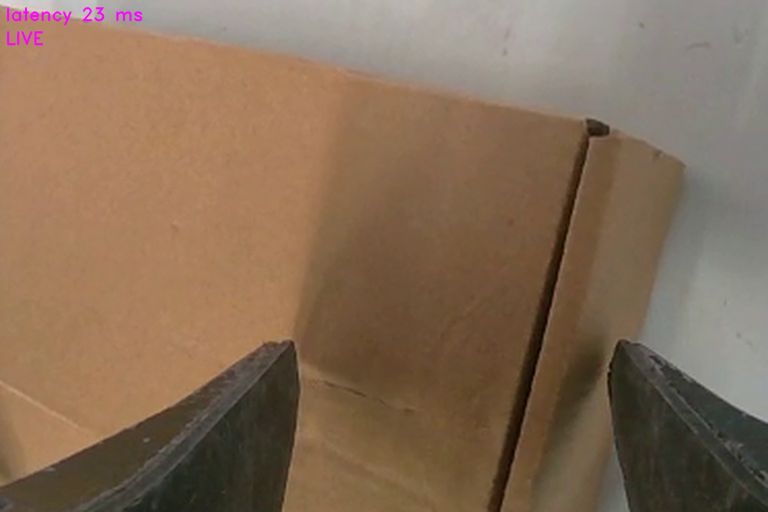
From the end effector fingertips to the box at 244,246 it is 2.0 inches.
